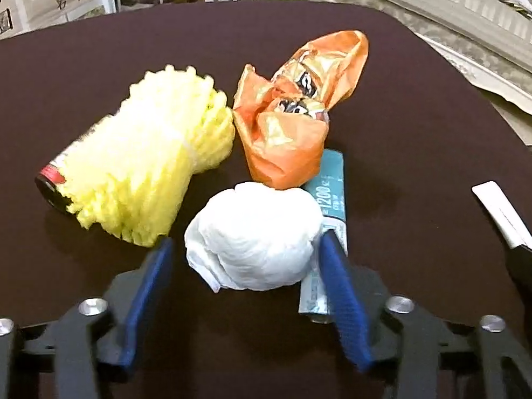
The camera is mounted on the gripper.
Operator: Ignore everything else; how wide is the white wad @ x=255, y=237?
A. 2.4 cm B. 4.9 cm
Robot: B.
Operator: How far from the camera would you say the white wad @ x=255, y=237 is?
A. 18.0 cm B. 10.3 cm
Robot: B.
